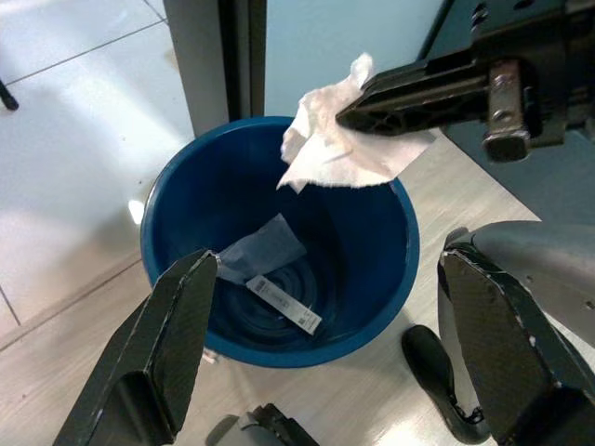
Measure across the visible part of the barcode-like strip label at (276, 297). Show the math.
True span ≈ 12.9 cm
Edge pixels: (251, 279), (316, 327)
Span in the image = √((316 - 251)² + (327 - 279)²) = 81 px
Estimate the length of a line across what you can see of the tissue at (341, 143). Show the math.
True span ≈ 6.0 cm
Edge pixels: (304, 95), (373, 185)
Span in the image = √((373 - 304)² + (185 - 95)²) = 113 px
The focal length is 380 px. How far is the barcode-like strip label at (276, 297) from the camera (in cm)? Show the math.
Depth = focal length · true span / span in the image = 380 · 12.9 / 81 = 60.5 cm
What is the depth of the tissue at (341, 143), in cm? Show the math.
Depth = focal length · true span / span in the image = 380 · 6.0 / 113 = 20.2 cm
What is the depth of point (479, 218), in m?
0.791
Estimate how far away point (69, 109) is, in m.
0.770
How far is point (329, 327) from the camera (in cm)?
56.3
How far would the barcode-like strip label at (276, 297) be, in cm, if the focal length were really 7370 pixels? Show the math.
Depth = focal length · true span / span in the image = 7370 · 12.9 / 81 = 1173.7 cm
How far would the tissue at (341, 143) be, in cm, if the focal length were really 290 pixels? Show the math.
Depth = focal length · true span / span in the image = 290 · 6.0 / 113 = 15.4 cm
